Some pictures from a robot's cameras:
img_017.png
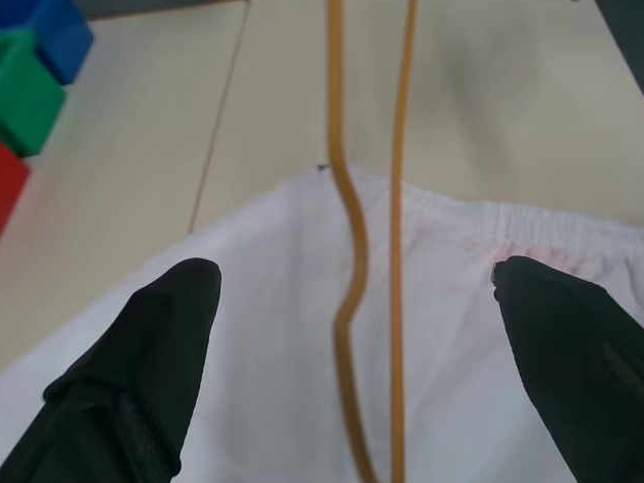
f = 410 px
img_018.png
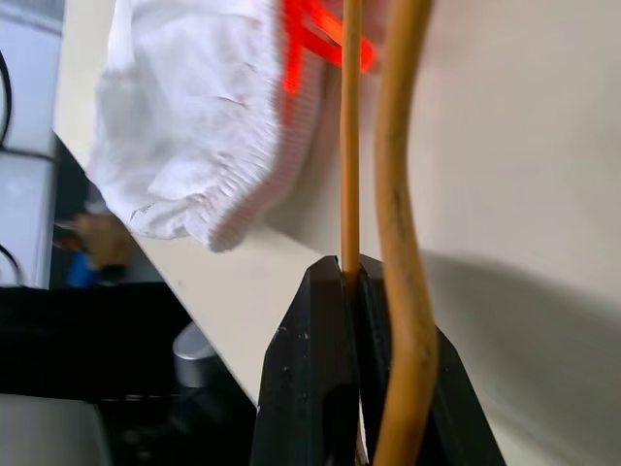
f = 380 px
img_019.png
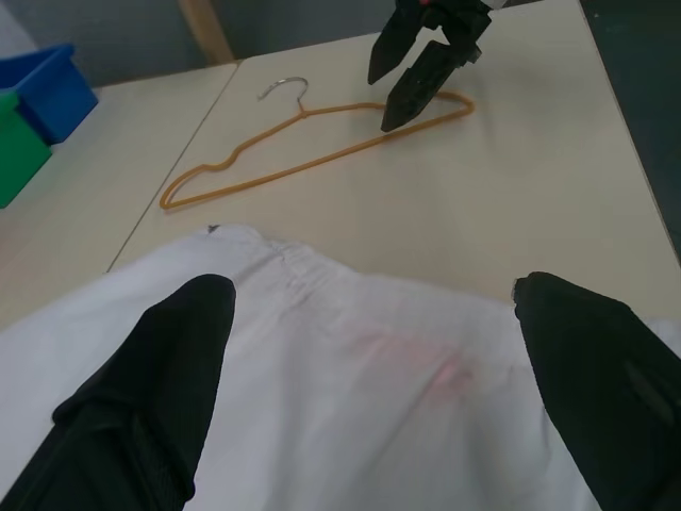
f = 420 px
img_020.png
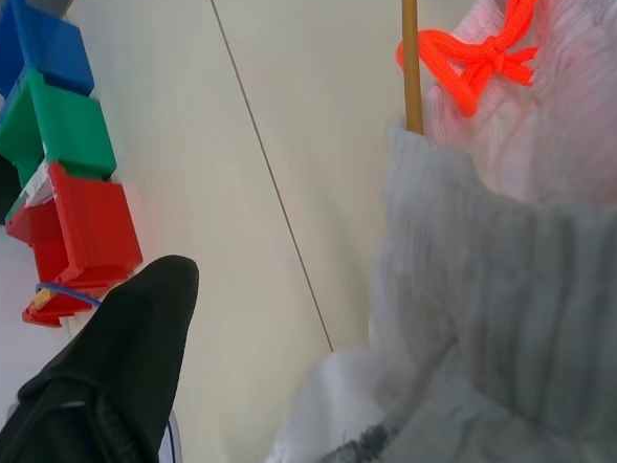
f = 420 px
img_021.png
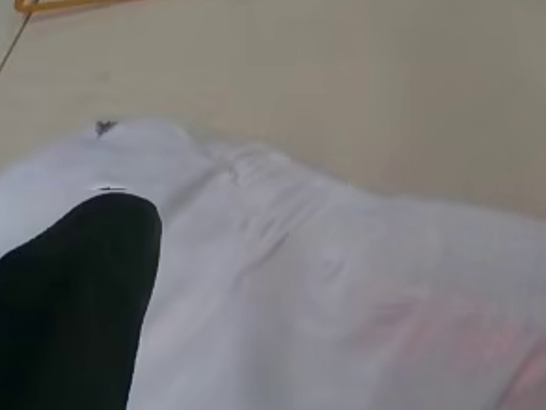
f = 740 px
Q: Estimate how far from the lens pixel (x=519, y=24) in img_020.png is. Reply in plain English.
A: It's roughly 6.6 in from the lens.
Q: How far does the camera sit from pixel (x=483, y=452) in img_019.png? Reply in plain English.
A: The depth is 6.3 in.
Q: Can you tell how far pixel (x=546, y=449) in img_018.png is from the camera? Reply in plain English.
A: 3.4 in or so.
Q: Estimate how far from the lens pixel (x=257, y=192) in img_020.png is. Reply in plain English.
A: Around 13.2 in.
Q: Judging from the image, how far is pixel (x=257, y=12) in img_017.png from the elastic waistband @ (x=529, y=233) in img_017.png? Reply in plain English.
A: Close to 16.6 in.
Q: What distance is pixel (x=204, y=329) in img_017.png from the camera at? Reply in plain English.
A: The depth is 3.5 in.
